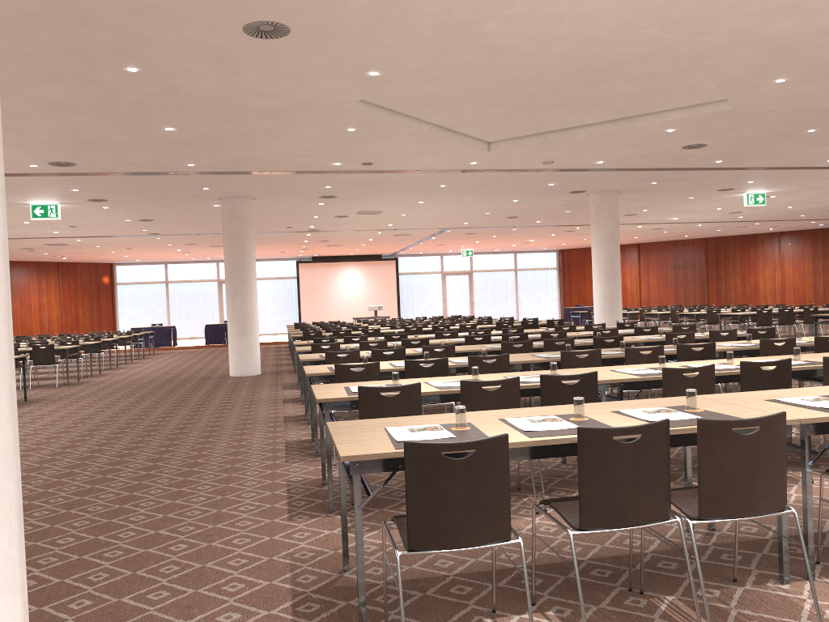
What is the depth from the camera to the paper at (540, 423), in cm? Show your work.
Edge pixels: (504, 419), (577, 426)
True span parallel to the image plane ≈ 37.9 cm
Span in the image = sqrt((577 - 504)^2 + (426 - 419)^2) = 73 px
Focal length ≈ 720 px
Distance = focal length * true span / span in the image = 720 * 37.9 / 73 = 373.8 cm
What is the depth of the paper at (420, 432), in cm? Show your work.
Edge pixels: (389, 434), (449, 431)
True span parallel to the image plane ≈ 29.7 cm
Span in the image = sqrt((449 - 389)^2 + (434 - 431)^2) = 60 px
Distance = focal length * true span / span in the image = 720 * 29.7 / 60 = 356.4 cm
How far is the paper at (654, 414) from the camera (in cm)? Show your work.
Edge pixels: (617, 411), (700, 416)
True span parallel to the image plane ≈ 44.8 cm
Span in the image = sqrt((700 - 617)^2 + (416 - 411)^2) = 83 px
Distance = focal length * true span / span in the image = 720 * 44.8 / 83 = 388.6 cm
